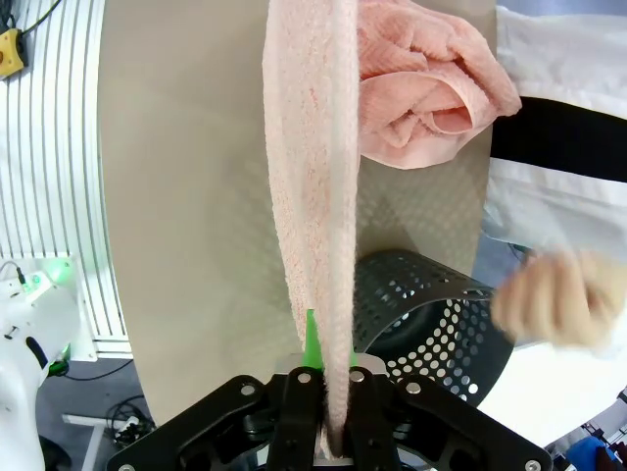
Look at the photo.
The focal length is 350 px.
Given the point at (231, 280) and the point at (104, 82), return the one closer to the camera. Format: JSON
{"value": "point at (104, 82)"}
distance from camera to the point at (188, 218), in centimetres? A rough figure will do. Format: JSON
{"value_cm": 47}
Along the viewing direction, how far away is the point at (212, 142), in centimetres? A rough figure will do. Format: JSON
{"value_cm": 44}
what is distance between the point at (188, 218) and the point at (231, 280)
[centimetres] A rough figure will do. Format: JSON
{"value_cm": 11}
Which is closest to the camera between the point at (33, 83) and the point at (64, 425)? Format: JSON
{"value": "point at (33, 83)"}
Tell me how far into the scene the point at (368, 326) sits, measured from the camera. [centimetres] A rough figure will do. Format: JSON
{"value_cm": 39}
Please determine how far apart the point at (212, 142) and the point at (104, 82) are. [centimetres] A rough figure will do. Format: JSON
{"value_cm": 18}
